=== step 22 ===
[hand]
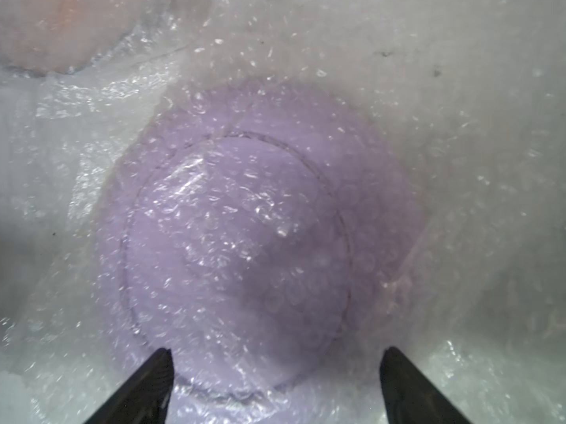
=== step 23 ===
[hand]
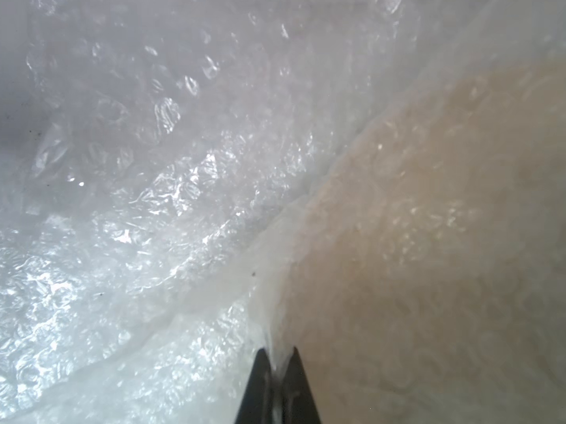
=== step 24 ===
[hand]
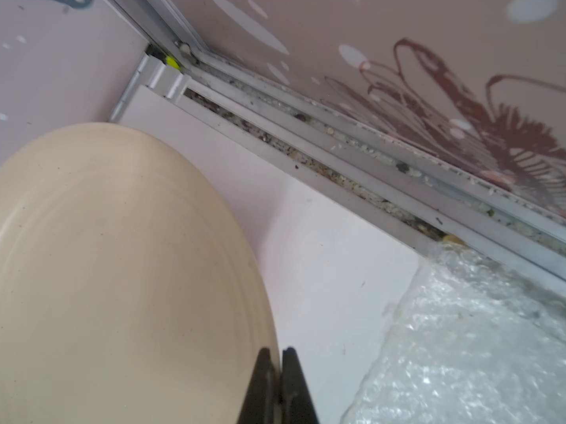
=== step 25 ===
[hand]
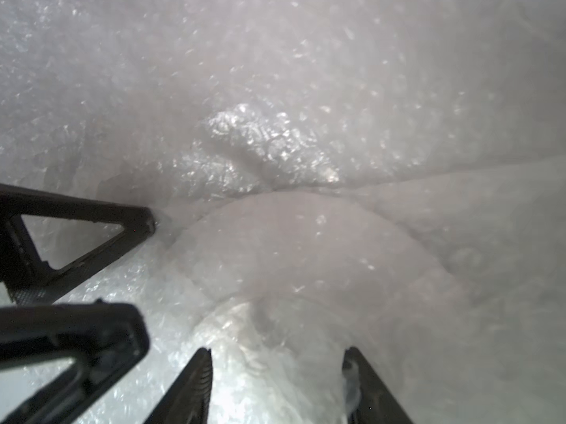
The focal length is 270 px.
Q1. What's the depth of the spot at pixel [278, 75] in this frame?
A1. 132 mm

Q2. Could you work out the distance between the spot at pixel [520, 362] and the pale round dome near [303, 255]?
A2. 99 mm

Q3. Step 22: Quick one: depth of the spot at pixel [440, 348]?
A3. 139 mm

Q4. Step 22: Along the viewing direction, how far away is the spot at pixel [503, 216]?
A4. 136 mm

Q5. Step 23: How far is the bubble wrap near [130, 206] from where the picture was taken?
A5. 134 mm

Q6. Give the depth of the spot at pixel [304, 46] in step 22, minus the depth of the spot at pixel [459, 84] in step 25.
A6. 43 mm

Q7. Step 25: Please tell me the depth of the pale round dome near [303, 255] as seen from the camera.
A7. 130 mm

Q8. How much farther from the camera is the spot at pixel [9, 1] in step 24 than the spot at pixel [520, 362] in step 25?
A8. 87 mm

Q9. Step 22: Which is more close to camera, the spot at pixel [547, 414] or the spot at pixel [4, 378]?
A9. the spot at pixel [547, 414]

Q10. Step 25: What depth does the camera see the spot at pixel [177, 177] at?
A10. 144 mm

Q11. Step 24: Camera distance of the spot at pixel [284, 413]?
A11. 68 mm

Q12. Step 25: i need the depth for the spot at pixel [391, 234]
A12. 123 mm

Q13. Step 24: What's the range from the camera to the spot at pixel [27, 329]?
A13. 148 mm

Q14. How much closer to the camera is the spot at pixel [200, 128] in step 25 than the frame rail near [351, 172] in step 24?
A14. 70 mm

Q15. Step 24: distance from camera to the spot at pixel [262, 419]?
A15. 64 mm

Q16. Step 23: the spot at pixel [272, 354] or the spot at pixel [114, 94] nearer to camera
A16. the spot at pixel [272, 354]

